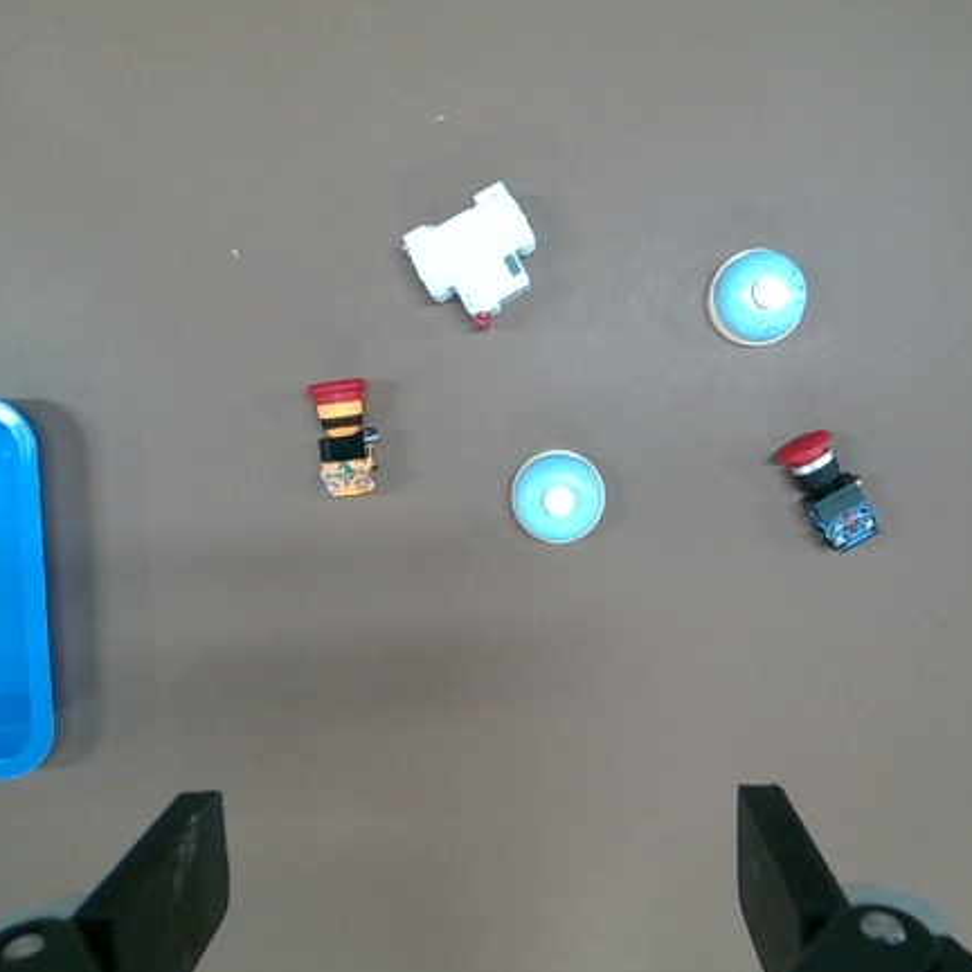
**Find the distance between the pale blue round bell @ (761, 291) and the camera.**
56.4 centimeters

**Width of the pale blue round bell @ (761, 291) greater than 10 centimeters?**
Nope

